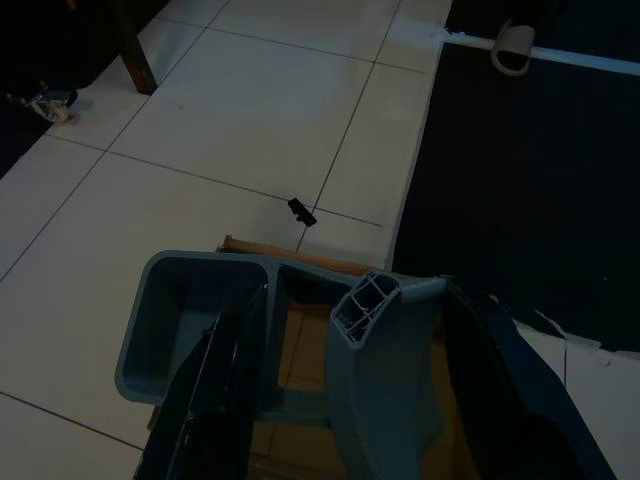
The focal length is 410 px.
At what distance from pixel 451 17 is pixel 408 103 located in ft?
1.339

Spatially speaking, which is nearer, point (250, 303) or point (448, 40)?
point (250, 303)

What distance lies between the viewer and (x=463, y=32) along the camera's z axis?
1.176 m

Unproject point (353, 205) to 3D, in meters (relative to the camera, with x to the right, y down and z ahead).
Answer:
(0.073, -0.074, 0.886)

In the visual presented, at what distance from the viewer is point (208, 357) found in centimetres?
7.7

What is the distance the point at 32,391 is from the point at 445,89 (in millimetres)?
1118

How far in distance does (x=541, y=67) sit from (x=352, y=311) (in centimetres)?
126.5

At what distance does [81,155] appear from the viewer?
3.153 ft

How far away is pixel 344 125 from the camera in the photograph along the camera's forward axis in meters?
1.001

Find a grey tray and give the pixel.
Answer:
(212, 314)

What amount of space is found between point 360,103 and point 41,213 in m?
0.785

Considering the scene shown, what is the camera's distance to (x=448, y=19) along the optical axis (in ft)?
3.971

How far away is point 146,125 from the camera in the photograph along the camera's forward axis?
1.005 m

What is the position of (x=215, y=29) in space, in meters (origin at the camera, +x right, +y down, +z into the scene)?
(-0.309, -0.622, 1.194)

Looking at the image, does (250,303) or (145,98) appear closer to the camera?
(250,303)

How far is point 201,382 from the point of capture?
0.073 m

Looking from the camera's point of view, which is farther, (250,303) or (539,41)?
(539,41)

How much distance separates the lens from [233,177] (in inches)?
36.47
